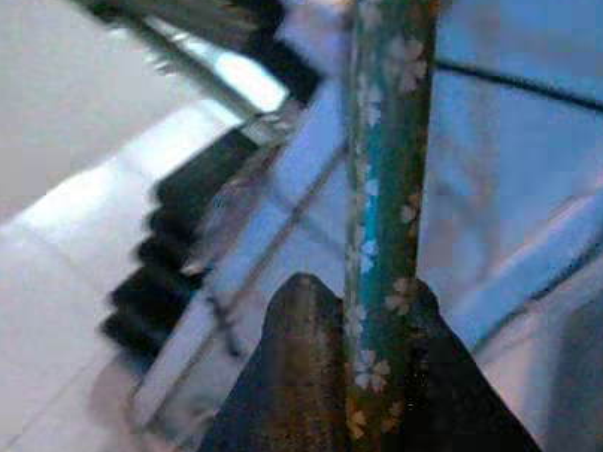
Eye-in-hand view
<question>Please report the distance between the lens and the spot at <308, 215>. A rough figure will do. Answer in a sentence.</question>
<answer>The spot at <308, 215> sits 52 cm from the camera.</answer>
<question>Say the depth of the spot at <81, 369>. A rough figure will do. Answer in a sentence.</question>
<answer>Judging by eye, the spot at <81, 369> is 90 cm from the camera.</answer>
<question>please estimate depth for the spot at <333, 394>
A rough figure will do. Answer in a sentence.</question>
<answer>In camera coordinates, the spot at <333, 394> has a depth of 7 cm.</answer>
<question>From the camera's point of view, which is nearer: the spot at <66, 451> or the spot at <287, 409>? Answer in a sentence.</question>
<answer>The spot at <66, 451> and the spot at <287, 409> differ in depth, and the closer of them is the spot at <287, 409>.</answer>
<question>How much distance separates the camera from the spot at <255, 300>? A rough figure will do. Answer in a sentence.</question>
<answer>In camera coordinates, the spot at <255, 300> has a depth of 62 cm.</answer>
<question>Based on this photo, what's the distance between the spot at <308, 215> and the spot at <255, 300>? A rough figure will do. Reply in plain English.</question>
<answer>Straight-line distance, the spot at <308, 215> to the spot at <255, 300>: 14 cm.</answer>
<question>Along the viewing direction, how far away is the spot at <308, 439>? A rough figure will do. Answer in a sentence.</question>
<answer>Measured from the camera, the spot at <308, 439> is 6 cm away.</answer>
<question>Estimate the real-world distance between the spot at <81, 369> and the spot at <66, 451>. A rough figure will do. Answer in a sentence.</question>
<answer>Going straight from the spot at <81, 369> to the spot at <66, 451> covers 13 cm.</answer>
